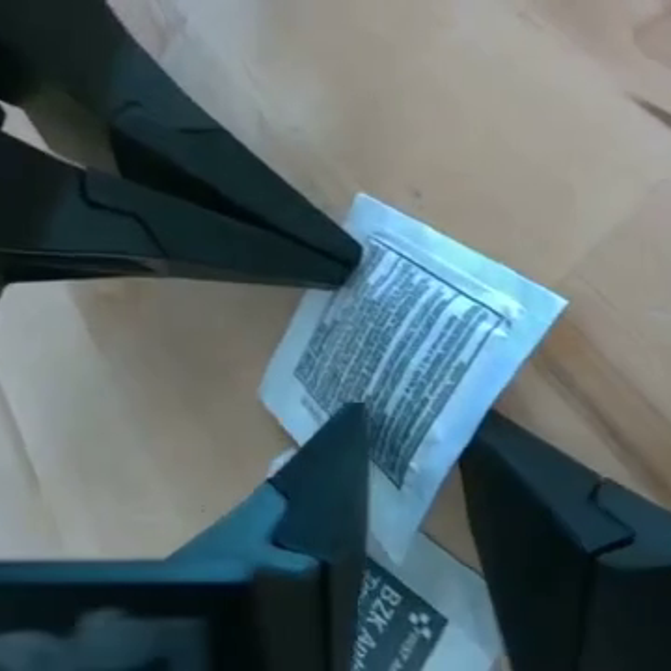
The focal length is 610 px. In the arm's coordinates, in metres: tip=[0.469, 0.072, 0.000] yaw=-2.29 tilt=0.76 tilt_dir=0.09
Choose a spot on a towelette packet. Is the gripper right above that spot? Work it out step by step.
Towelette packet: pixel (401, 345)
Where the gripper would land: (429, 435)
Offset right in the picture ≈ -0.005 m
Offset up in the picture ≈ 0.017 m
Picture right, in the arm's axes = (cos(yaw), sin(yaw)) = (cos(-2.29), sin(-2.29)) = (-0.659, -0.752)
Picture up, in the arm's axes = (-sin(yaw), cos(yaw)) = (0.752, -0.659)
Move = offset right · picture right + offset up · picture up = -0.005 · (-0.659, -0.752) + 0.017 · (0.752, -0.659) = (0.016, -0.007) m
Goal = tip + move = (0.469, 0.072) + (0.016, -0.007) = (0.485, 0.065) m
Distance to move = √(0.016² + (-0.007)²) = 0.017 m
Lined up (within 0.02 m)? 0.017 < 0.02, so yes
